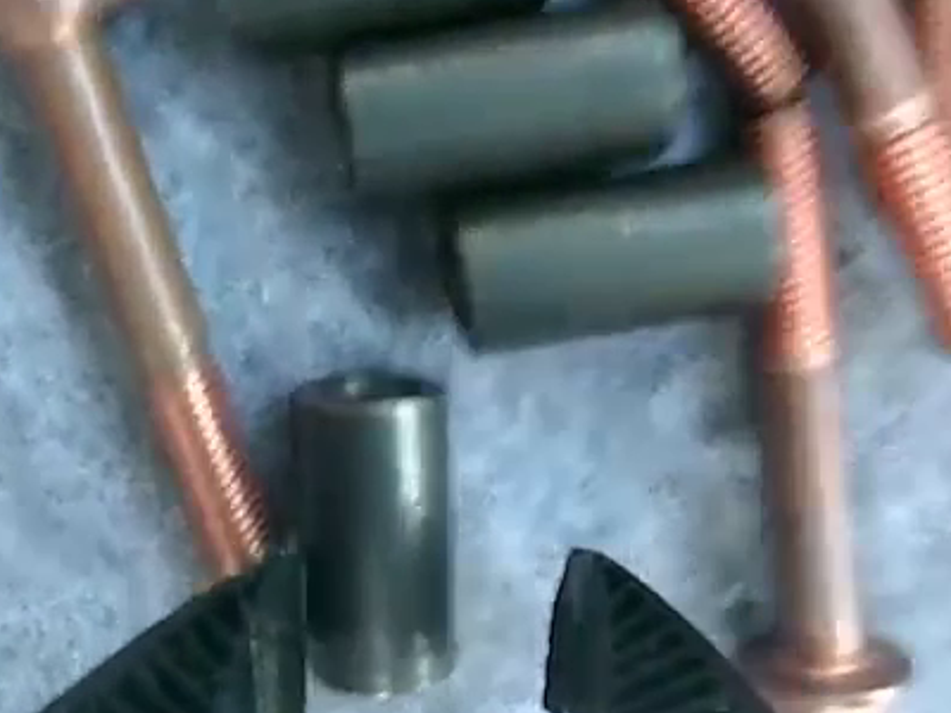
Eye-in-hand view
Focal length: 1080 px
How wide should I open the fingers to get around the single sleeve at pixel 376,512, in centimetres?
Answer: 2.0 cm
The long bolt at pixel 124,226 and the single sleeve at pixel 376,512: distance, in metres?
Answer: 0.040 m
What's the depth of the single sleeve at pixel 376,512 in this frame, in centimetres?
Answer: 11.7 cm
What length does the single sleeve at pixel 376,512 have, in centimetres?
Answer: 3.6 cm
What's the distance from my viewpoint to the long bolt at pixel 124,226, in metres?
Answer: 0.110 m
